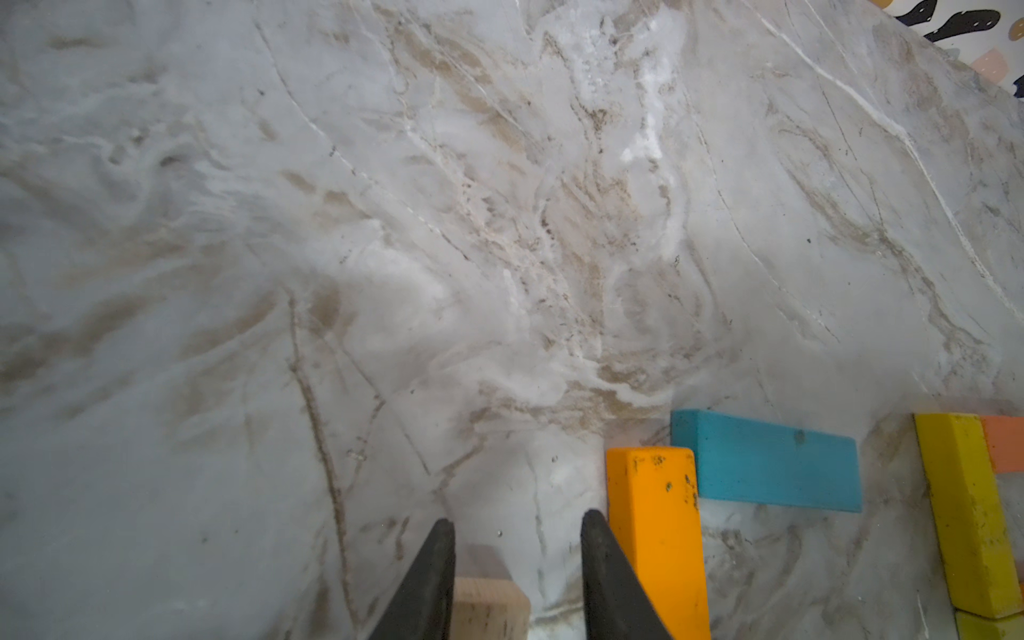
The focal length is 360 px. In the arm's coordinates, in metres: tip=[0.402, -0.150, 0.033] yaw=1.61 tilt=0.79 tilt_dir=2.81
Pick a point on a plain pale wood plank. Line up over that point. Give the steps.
Plain pale wood plank: at (487, 610)
Going straight down, the gripper lands at: (482, 517)
Gap right in the picture ≈ -0.001 m
Gap up in the picture ≈ -0.021 m
Picture right, in the arm's axes = (cos(yaw), sin(yaw)) = (cos(1.61), sin(1.61)) = (-0.039, 0.999)
Picture up, in the arm's axes = (-sin(yaw), cos(yaw)) = (-0.999, -0.039)
Move = gap right × picture right + gap up × picture up = -0.001 × (-0.039, 0.999) + (-0.021) × (-0.999, -0.039) = (0.021, 0.000) m
Target = tip + move = (0.402, -0.150) + (0.021, 0.000) = (0.423, -0.150) m
Length of the move = √(0.021² + 0.000²) = 0.021 m
Lined up already (within 0.02 m)? 0.021 ≥ 0.02, so no
